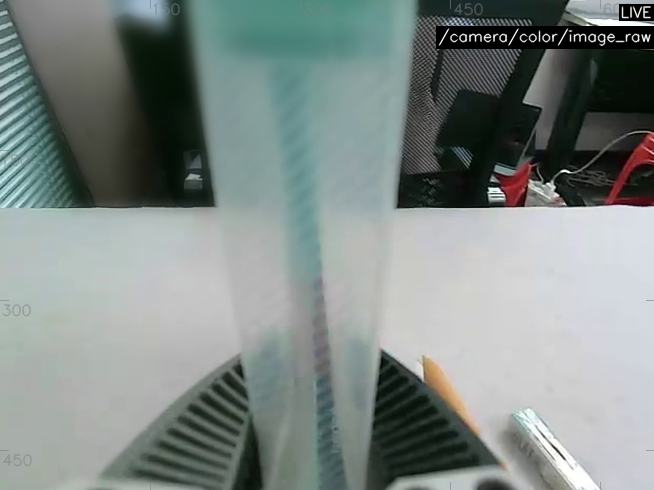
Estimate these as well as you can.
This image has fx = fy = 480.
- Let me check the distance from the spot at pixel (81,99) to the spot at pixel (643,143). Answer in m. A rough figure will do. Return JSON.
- {"estimate_m": 1.69}
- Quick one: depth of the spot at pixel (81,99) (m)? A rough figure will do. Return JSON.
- {"estimate_m": 1.02}
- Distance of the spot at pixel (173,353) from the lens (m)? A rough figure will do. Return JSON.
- {"estimate_m": 0.33}
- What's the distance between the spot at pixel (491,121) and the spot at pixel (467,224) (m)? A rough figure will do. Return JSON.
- {"estimate_m": 0.24}
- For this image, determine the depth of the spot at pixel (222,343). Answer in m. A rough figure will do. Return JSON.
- {"estimate_m": 0.34}
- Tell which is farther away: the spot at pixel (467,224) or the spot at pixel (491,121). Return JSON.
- {"estimate": "spot at pixel (491,121)"}
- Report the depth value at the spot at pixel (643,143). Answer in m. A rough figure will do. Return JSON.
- {"estimate_m": 1.60}
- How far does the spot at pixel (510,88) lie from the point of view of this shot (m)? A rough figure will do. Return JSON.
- {"estimate_m": 0.62}
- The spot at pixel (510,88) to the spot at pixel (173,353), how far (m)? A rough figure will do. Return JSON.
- {"estimate_m": 0.53}
